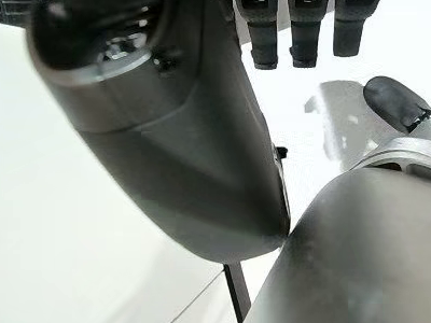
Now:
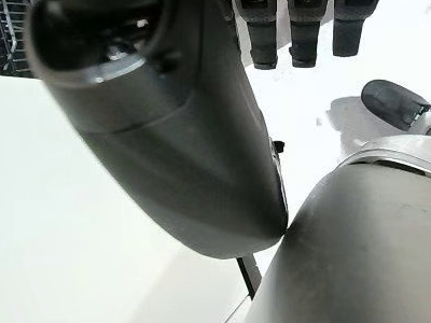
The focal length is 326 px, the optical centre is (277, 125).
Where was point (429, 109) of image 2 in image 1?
[430, 114]
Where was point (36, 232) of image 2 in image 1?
[14, 195]
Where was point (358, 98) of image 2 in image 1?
[363, 92]
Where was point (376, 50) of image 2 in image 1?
[390, 44]
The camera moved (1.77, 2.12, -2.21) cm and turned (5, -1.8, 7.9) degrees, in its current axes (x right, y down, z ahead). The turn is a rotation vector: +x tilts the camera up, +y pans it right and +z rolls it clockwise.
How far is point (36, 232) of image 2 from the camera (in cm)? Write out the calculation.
Same point in image 1: (14, 195)
Lens distortion: small
Corrected for the turn = (14, 195) rotated by (-5, 1.8, -7.9) degrees = (38, 259)
Shift in y = 259 - 232 = 27 px
Pixels from centre = 259 - 125 = 134 px
Depth = (focal length * move down - pixels from centre * move ahead) / shift = (326 * 2.12 - 134 * (-2.21)) / 27 = (691.12 - (-296.14)) / 27 = 987.26 / 27 = 36.6 cm
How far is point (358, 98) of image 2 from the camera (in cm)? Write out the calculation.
Same point in image 1: (363, 92)
Lens distortion: small
Corrected for the turn = (363, 92) rotated by (-5, 1.8, -7.9) degrees = (370, 108)
Shift in x = 370 - 358 = 12 px
Pixels from centre = 370 - 277 = 93 px
Depth = (focal length * move right - pixels from centre * move ahead) / shift = (326 * 1.77 - 93 * (-2.21)) / 12 = (577.02 - (-205.53)) / 12 = 782.55 / 12 = 65.2 cm
